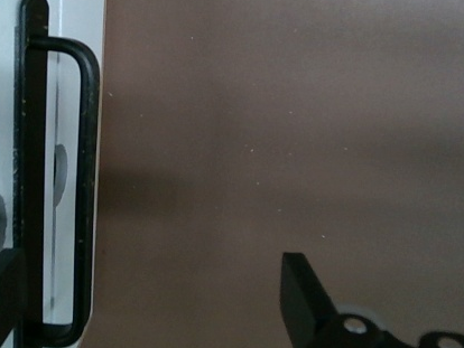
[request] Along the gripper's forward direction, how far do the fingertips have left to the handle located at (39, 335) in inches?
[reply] about 2.0 in
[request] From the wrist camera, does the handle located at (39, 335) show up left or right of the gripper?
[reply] left
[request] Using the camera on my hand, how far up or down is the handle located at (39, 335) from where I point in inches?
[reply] down by 2.2 in
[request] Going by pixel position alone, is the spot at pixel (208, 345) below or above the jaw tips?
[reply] below
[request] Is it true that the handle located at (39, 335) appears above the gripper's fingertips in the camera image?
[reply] no
